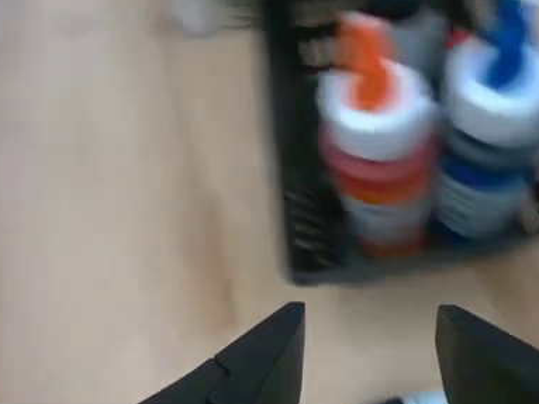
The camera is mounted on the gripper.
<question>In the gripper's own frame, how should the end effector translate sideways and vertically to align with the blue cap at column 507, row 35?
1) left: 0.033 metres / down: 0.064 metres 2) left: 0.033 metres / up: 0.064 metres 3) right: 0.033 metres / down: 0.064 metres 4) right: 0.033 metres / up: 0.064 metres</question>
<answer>4) right: 0.033 metres / up: 0.064 metres</answer>
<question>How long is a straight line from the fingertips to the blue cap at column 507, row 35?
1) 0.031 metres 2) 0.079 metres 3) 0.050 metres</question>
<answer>2) 0.079 metres</answer>
